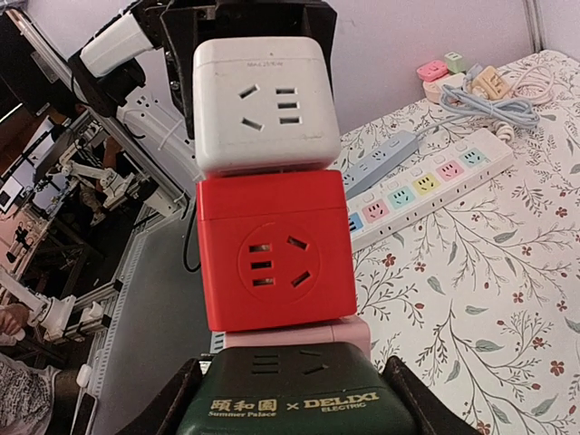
[request] The point at (259, 34) or the point at (86, 18): which one is nearer the camera?
[reply] The point at (259, 34).
[request] Camera-to-point at (332, 404) range? No need to be exact. Say it as you would aloud.
[reply] Sixty-five millimetres.
[request] What's the camera depth reading for the point at (408, 96)? No need to be exact. Say it as you would aloud.
[reply] Six hundred fifty millimetres.
[request] Say whether the point at (334, 89) sits closer to the lens than the point at (488, 234) does. True or false?
[reply] False.
[request] I'd like to know the distance between the point at (332, 404) and the point at (334, 89). No need to be exact. Say it as you would aloud.
[reply] Six hundred sixty-eight millimetres.
[request] Depth reading at the point at (333, 415)? No need to be exact. Say it as you would aloud.
[reply] Sixty millimetres.
[request] How far is the point at (333, 415) to the point at (408, 96)? No need to be exact. Say it as you would aloud.
[reply] Seven hundred twenty-three millimetres.
